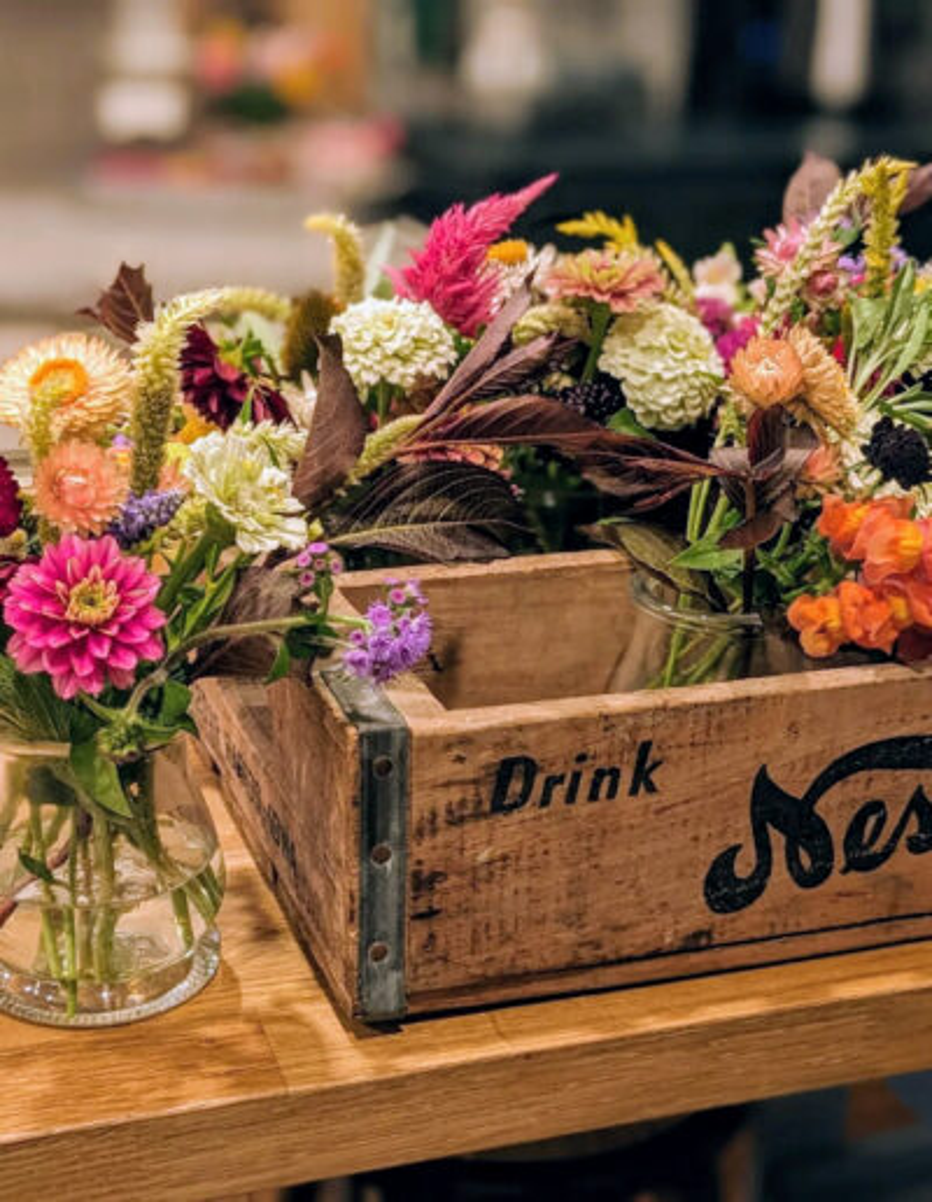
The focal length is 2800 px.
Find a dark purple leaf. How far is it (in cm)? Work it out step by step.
Position in the image: (429, 511)
Endpoints: (327, 518), (518, 508)
Size in the image = √((518 - 327)² + (518 - 508)²) = 191 px
Actual size ≈ 9.2 cm
Depth = focal length · actual size / size in the image = 2800 · 9.2 / 191 = 134.9 cm
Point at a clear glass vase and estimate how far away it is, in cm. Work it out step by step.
Position in the image: (695, 644)
Endpoints: (632, 637), (805, 658)
Size in the image = √((805 - 632)² + (658 - 637)²) = 174 px
Actual size ≈ 8.8 cm
Depth = focal length · actual size / size in the image = 2800 · 8.8 / 174 = 141.6 cm
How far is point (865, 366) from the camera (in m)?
1.452
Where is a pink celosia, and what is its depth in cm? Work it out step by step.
Position in the image: (464, 257)
Endpoints: (432, 303), (544, 175)
Size in the image = √((544 - 432)² + (303 - 175)²) = 170 px
Actual size ≈ 9.0 cm
Depth = focal length · actual size / size in the image = 2800 · 9.0 / 170 = 148.2 cm
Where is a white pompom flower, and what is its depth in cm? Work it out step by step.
Position in the image: (250, 485)
Endpoints: (217, 432), (290, 548)
Size in the image = √((290 - 217)² + (548 - 432)²) = 137 px
Actual size ≈ 6.0 cm
Depth = focal length · actual size / size in the image = 2800 · 6.0 / 137 = 122.6 cm
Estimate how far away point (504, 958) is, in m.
1.312
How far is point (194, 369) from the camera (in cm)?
142.6
